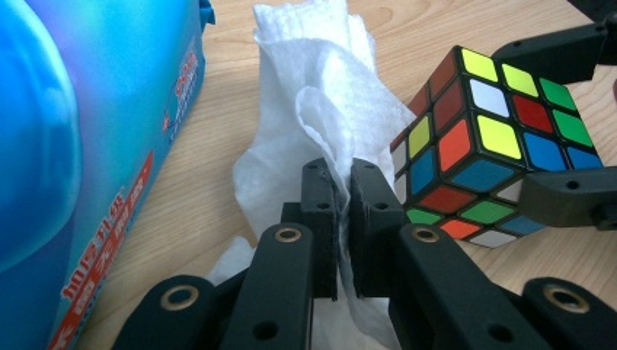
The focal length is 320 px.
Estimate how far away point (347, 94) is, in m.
0.087
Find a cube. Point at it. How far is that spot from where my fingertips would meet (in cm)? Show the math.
Where the fingertips would meet: pixel (335, 196), depth ≈ 11.4 cm
Cube: pixel (498, 129), depth ≈ 10.6 cm
Forward = object depth - fingertip depth = 10.6 - 11.4 = -0.8 cm
Right of the fingertips ≈ 5.4 cm
Down from the fingertips ≈ -2.3 cm
Straight-line distance = √(forward² + right² + down²) = √((-0.8)² + 5.4² + (-2.3)²) = 5.9 cm
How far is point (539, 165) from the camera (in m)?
0.102
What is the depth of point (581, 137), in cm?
11.6
